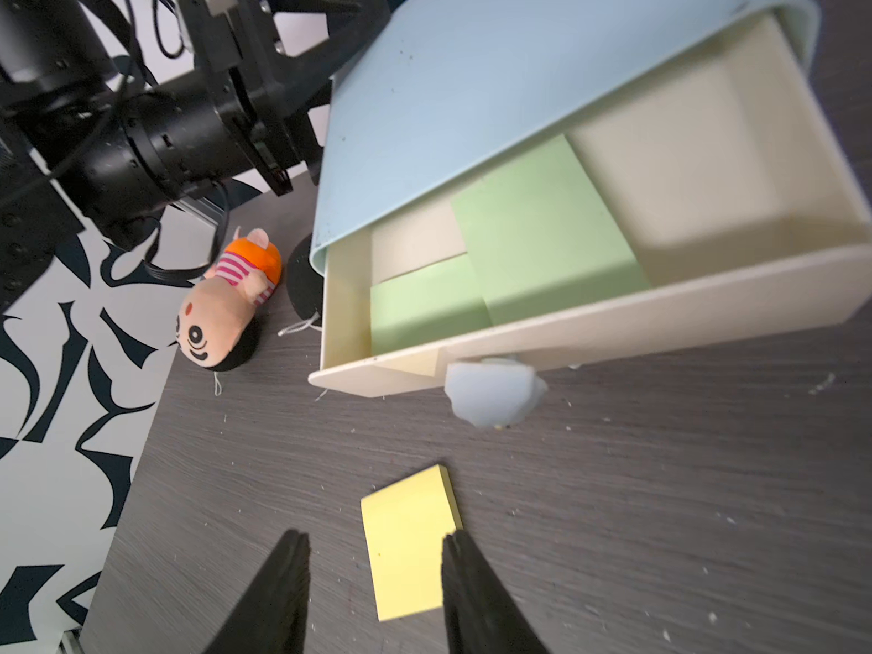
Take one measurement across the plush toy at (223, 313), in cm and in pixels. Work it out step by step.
Actual size ≈ 17.7 cm
Edges: (204, 367), (252, 231)
Size in the image = √((252 − 204)² + (367 − 231)²) = 144 px
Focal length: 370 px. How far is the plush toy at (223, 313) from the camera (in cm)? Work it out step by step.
Depth = focal length × actual size ÷ size in the image = 370 × 17.7 ÷ 144 = 45.5 cm
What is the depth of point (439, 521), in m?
0.256
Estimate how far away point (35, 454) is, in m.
0.589
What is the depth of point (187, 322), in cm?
46.4
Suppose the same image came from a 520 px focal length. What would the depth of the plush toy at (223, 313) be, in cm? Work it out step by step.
Depth = focal length × actual size ÷ size in the image = 520 × 17.7 ÷ 144 = 63.9 cm
